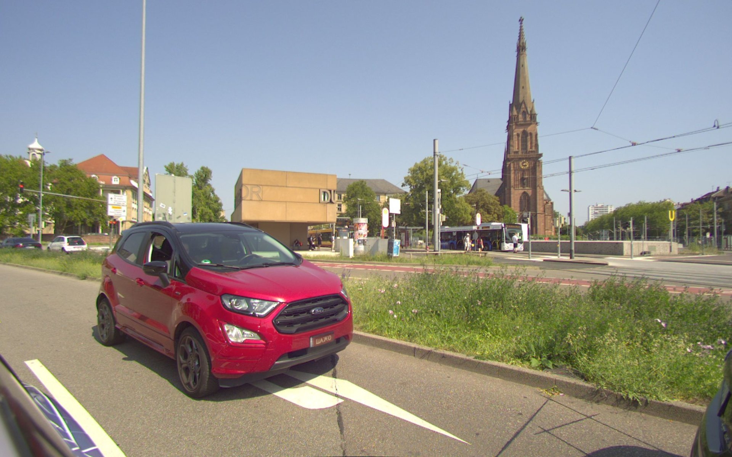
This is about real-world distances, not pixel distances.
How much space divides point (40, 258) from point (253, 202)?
18170 mm

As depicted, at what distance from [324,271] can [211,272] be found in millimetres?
1664

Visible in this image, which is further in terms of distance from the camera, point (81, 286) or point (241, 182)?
point (241, 182)

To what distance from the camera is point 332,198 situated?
38145 mm

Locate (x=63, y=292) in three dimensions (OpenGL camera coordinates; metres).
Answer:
(-7.78, -1.66, -9.98)

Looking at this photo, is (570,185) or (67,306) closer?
(67,306)

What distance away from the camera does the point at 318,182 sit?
3754cm

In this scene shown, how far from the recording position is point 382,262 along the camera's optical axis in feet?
66.2

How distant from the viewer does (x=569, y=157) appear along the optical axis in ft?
88.8

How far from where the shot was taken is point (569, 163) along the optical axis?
88.5 ft

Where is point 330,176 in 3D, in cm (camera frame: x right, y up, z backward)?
(-299, 491, -3797)

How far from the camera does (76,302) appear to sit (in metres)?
8.38

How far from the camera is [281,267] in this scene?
415 centimetres

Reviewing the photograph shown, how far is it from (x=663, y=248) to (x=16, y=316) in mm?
48206

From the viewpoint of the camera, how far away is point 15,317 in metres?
6.90

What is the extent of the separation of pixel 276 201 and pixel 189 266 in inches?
1297

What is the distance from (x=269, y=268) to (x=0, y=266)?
76.9ft

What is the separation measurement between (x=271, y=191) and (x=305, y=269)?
108 ft

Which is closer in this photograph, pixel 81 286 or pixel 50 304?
pixel 50 304

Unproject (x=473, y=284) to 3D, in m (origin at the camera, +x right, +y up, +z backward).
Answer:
(1.99, -0.98, -6.70)

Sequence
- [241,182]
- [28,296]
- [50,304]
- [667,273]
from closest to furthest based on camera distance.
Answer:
[50,304], [28,296], [667,273], [241,182]

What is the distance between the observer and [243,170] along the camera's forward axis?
35.0m

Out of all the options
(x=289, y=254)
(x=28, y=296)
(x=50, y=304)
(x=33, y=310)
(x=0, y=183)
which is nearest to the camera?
(x=289, y=254)
